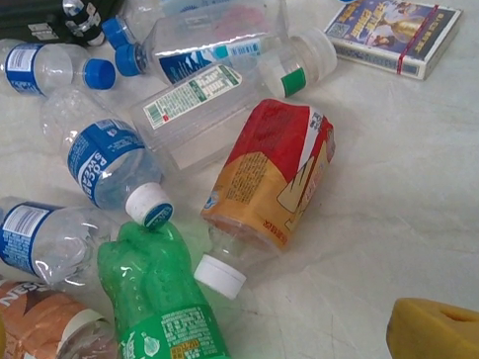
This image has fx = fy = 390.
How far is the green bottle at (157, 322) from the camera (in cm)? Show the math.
Actual span ≈ 5.7 cm
Edges: (116, 333), (211, 309)
Span in the image = √((211 - 116)² + (333 - 309)²) = 98 px
Depth = focal length · actual span / span in the image = 390 · 5.7 / 98 = 22.7 cm
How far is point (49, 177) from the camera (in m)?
0.383
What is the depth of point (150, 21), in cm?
38.8
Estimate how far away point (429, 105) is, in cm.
28.5
